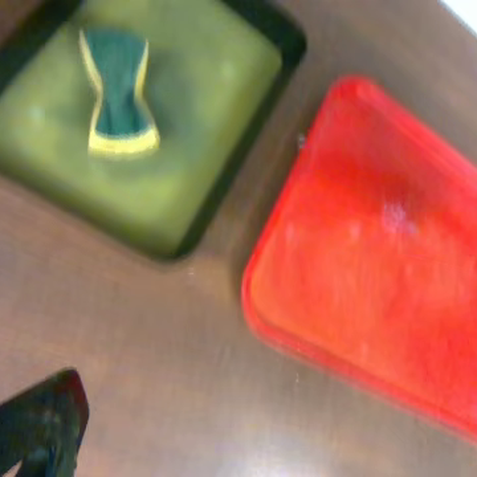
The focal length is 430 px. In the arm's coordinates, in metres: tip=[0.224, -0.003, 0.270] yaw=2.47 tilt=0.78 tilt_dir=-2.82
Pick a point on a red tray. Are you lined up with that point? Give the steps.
Red tray: pixel (400, 273)
Where the gripper would land if it went straight down: (130, 335)
Error right in the picture ≈ 0.281 m
Error up in the picture ≈ 0.065 m
Picture right, in the arm's axes = (cos(yaw), sin(yaw)) = (cos(2.47), sin(2.47)) = (-0.783, 0.622)
Picture up, in the arm's axes = (-sin(yaw), cos(yaw)) = (-0.622, -0.783)
Move = error right × picture right + error up × picture up = 0.281 × (-0.783, 0.622) + 0.065 × (-0.622, -0.783) = (-0.260, 0.124) m
New position = tip + move = (0.224, -0.003) + (-0.260, 0.124) = (-0.036, 0.121) m
Length of the move = √((-0.260)² + 0.124²) = 0.288 m
Lined up (within 0.02 m)? 0.288 ≥ 0.02, so no
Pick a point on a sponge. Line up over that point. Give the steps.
Sponge: pixel (115, 52)
Where the gripper would land if it went straight down: (130, 335)
Error right in the picture ≈ -0.031 m
Error up in the picture ≈ 0.222 m
Picture right, in the arm's axes = (cos(yaw), sin(yaw)) = (cos(2.47), sin(2.47)) = (-0.783, 0.622)
Picture up, in the arm's axes = (-sin(yaw), cos(yaw)) = (-0.622, -0.783)
Move = error right × picture right + error up × picture up = -0.031 × (-0.783, 0.622) + 0.222 × (-0.622, -0.783) = (-0.114, -0.193) m
New position = tip + move = (0.224, -0.003) + (-0.114, -0.193) = (0.110, -0.196) m
Length of the move = √((-0.114)² + (-0.193)²) = 0.224 m
Lined up before the move (within 0.02 m)? 0.224 ≥ 0.02, so no
